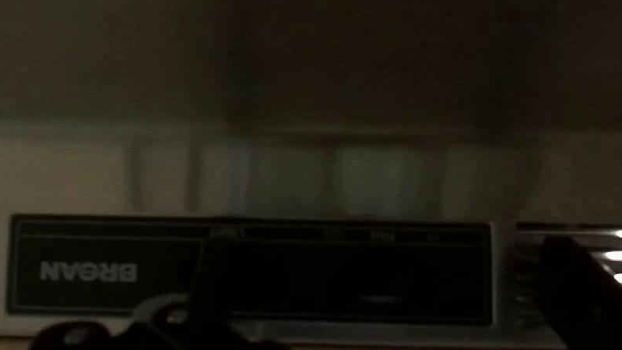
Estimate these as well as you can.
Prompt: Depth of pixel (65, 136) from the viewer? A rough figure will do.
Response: roughly 17 centimeters

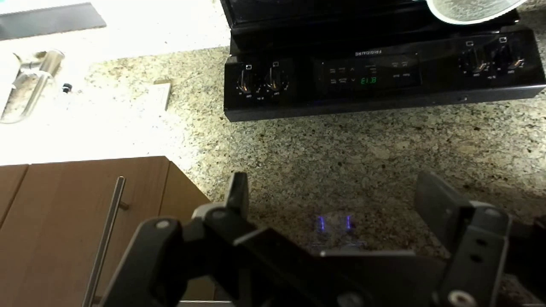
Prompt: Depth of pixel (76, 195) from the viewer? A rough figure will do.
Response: roughly 49 centimeters

